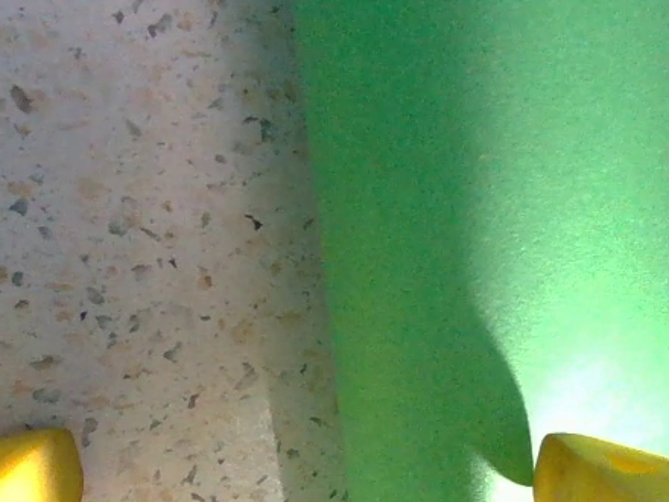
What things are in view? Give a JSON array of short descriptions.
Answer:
["pale speckled surface", "smooth green surface", "left yellow gripper fingertip", "right yellow gripper fingertip"]
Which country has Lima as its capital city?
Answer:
Peru
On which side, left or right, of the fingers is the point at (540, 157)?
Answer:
Right.
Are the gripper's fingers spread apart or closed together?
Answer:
The gripper's fingers are spread apart.
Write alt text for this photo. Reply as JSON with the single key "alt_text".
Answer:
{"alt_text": "Close view from a gripper with yellow fingertips, showing a pale speckled surface on the left and a smooth green surface on the right"}
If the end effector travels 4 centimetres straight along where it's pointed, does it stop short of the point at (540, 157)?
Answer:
No.
